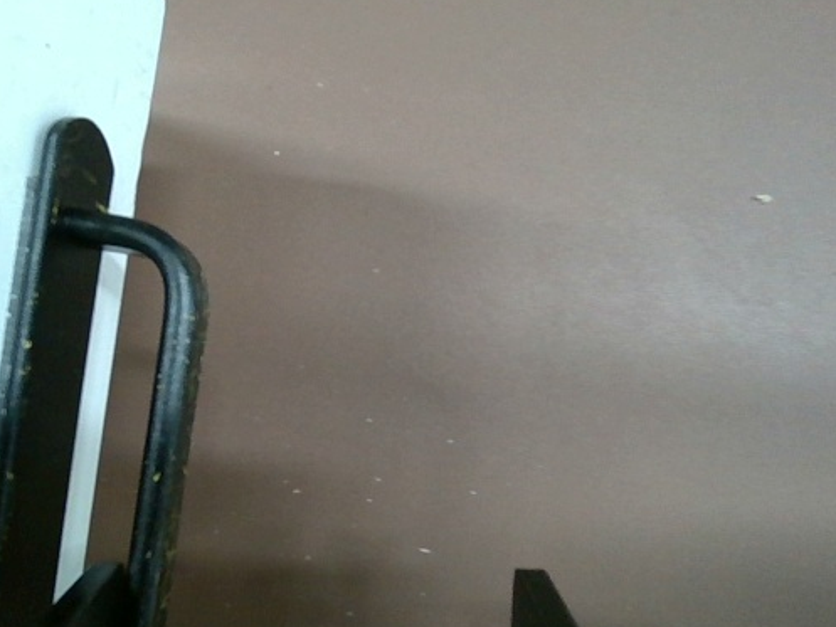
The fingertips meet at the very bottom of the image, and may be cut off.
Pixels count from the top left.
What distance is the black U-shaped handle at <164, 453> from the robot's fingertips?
6 cm.
